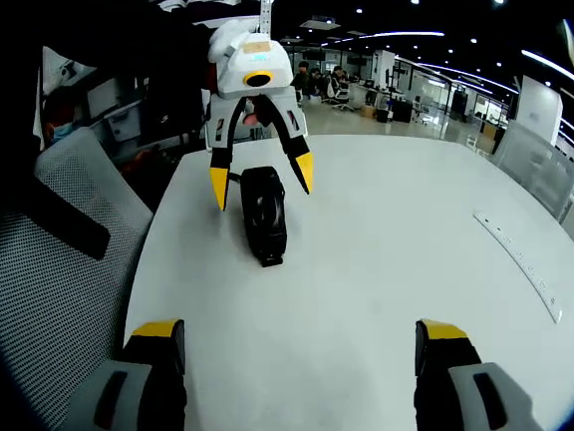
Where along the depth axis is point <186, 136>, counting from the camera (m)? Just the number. 0.930
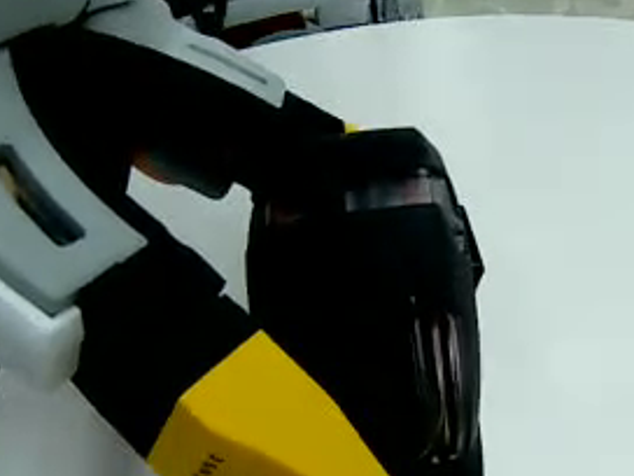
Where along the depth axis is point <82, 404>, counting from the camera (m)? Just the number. 0.175
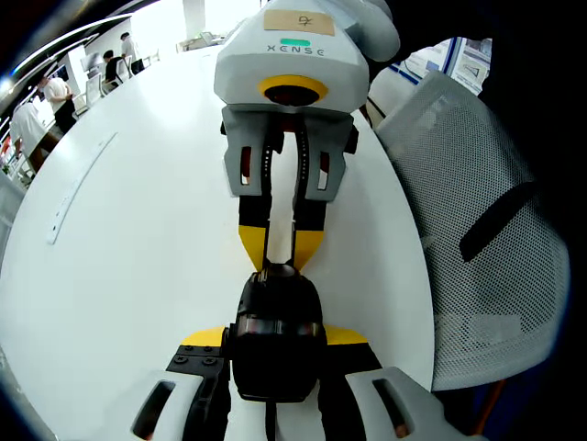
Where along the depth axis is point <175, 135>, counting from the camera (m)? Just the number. 0.278
